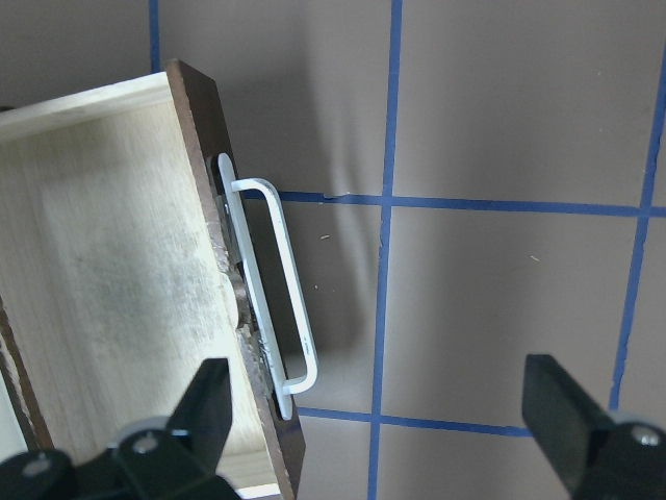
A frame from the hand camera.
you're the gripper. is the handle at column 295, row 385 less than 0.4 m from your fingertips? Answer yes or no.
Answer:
yes
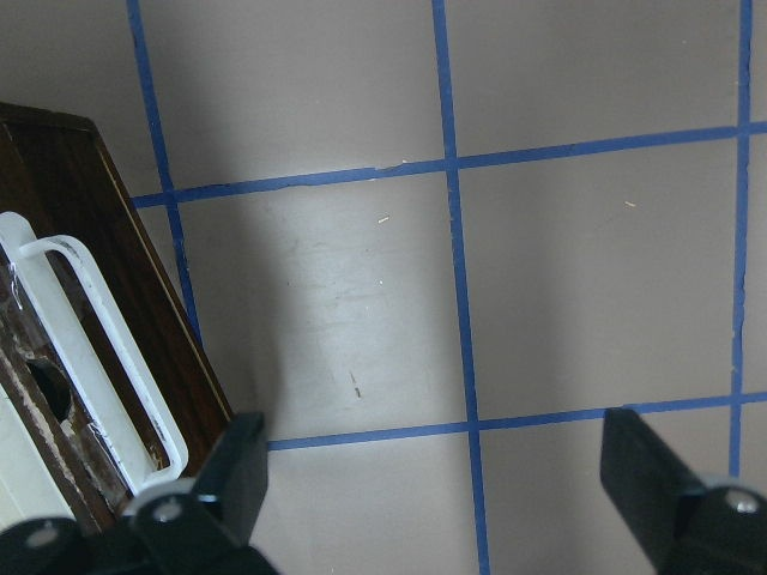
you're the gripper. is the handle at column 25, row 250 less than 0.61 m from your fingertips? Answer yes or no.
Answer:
yes
